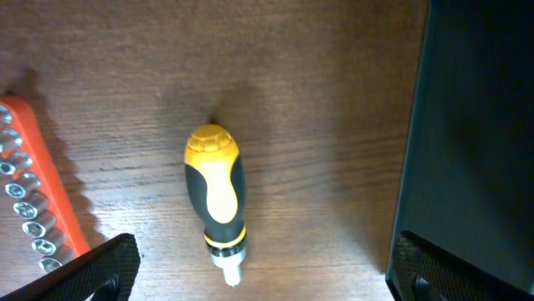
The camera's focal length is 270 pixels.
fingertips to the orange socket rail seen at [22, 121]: 12.3 cm left; 2.6 cm up; 5.7 cm forward
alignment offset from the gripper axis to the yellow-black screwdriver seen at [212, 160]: 2.4 cm left; 1.4 cm up
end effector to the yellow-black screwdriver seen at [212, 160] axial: 3.8 cm
